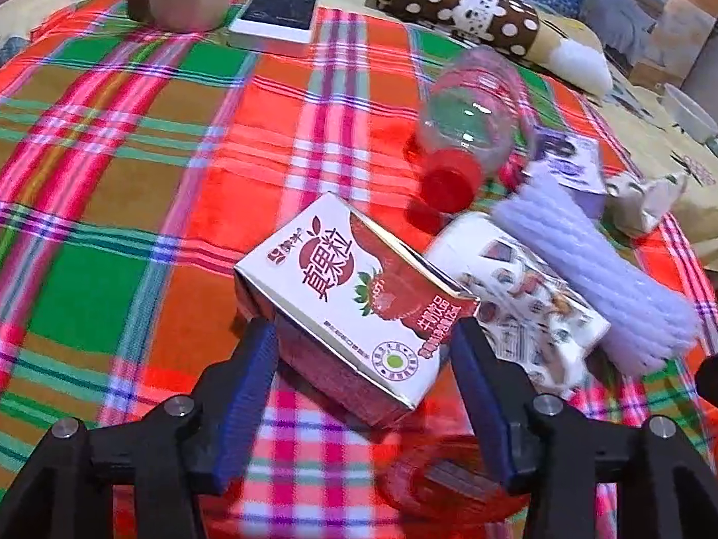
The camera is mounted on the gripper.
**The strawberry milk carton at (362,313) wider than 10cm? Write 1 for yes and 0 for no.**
0

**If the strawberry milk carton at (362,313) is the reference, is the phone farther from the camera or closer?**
Farther

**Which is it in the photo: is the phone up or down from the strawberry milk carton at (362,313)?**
Up

